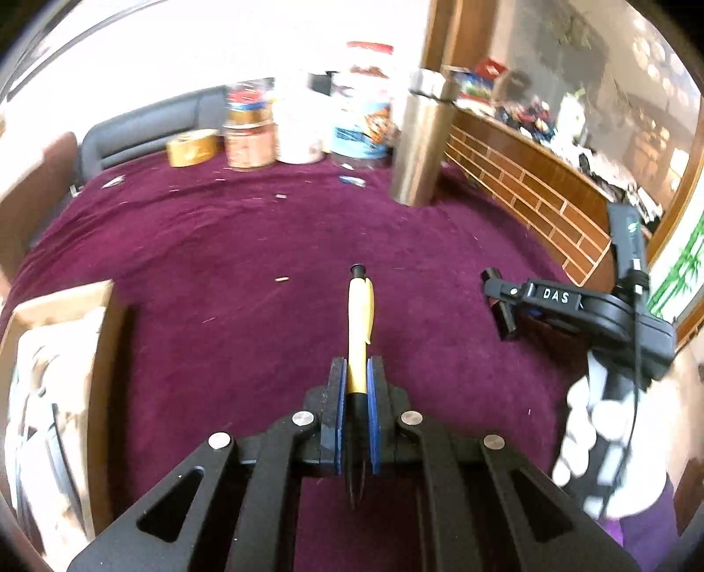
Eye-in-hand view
As for the surface at 520,355 and the tape roll @ 192,148, the farther away is the tape roll @ 192,148.
As for the maroon cloth @ 247,247 and the surface at 373,133, the farther away is the surface at 373,133.
The range from the camera to the tall steel flask @ 423,141 is 28.6 cm.
Of the surface at 573,242 and the surface at 254,397, the lower depth value goes to the surface at 254,397.
